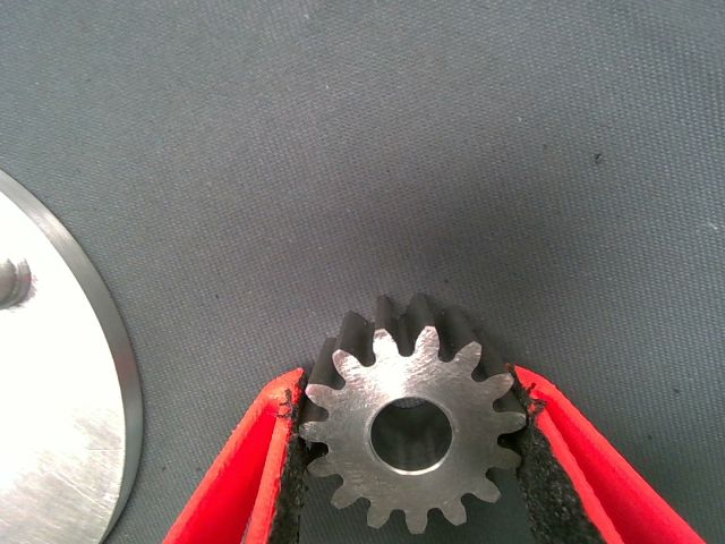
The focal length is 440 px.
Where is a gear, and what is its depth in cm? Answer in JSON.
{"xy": [411, 430], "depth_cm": 9.0}
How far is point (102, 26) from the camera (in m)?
0.090
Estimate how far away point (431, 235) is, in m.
0.096
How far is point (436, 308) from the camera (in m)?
0.099
